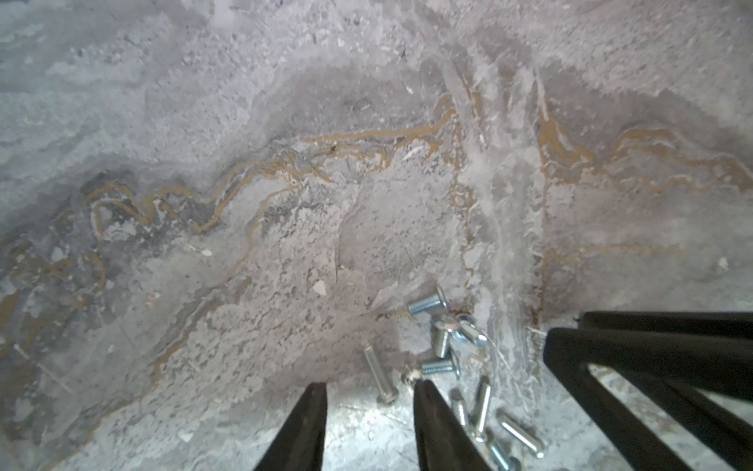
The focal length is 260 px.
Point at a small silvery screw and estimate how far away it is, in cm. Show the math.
Location: (443, 365)
Edge pixels: (425, 361), (458, 364)
Span in the image = sqrt((458 - 425)^2 + (364 - 361)^2) = 33 px
True span: about 1.5 cm
Distance = focal length * true span / span in the image = 260 * 1.5 / 33 = 11.8 cm
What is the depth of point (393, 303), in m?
0.109
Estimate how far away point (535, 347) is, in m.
0.117
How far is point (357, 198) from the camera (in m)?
0.106
